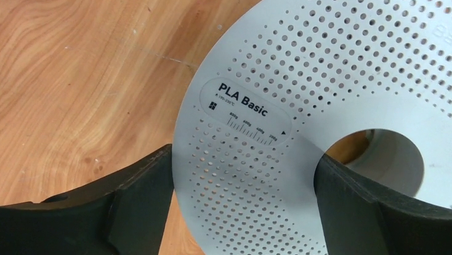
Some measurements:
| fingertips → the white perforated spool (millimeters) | 79 |
